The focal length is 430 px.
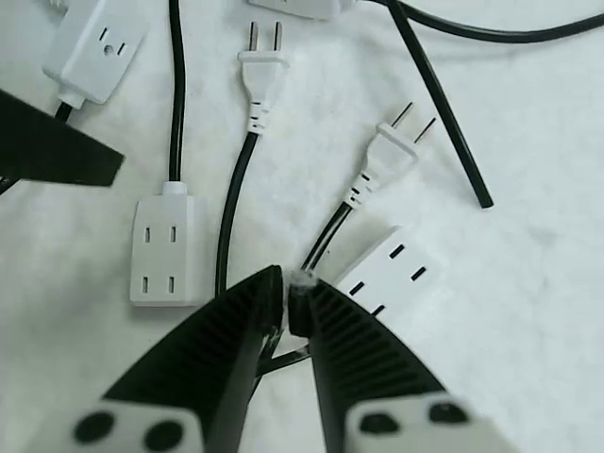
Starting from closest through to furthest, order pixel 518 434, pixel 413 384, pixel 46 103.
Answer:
pixel 413 384 → pixel 518 434 → pixel 46 103

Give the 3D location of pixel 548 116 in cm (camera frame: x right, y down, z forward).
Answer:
(10.9, -4.5, 18.6)

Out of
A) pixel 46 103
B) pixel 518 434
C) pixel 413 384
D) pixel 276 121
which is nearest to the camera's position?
pixel 413 384

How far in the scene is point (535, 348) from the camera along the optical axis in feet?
0.566

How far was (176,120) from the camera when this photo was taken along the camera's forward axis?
20.7 cm

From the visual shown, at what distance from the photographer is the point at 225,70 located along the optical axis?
0.214 metres

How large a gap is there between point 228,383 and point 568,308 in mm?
151

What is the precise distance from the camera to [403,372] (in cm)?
8.9

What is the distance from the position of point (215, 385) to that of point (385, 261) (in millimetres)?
101

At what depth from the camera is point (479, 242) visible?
182 mm

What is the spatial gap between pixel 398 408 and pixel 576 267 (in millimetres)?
137

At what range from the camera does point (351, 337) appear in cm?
10.3

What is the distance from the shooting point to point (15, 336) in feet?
0.697

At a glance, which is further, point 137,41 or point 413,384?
point 137,41

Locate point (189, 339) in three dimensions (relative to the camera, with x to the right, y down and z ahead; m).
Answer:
(-0.025, 0.028, 0.101)

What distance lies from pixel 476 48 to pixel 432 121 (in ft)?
0.136

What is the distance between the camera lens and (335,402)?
0.081m

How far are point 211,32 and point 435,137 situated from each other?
0.405 ft

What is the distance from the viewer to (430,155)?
19.1cm

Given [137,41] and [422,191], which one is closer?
[422,191]

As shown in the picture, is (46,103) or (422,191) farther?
(46,103)

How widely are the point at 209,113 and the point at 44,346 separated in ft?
0.454

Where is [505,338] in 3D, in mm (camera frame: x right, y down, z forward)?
(85, 48, 175)
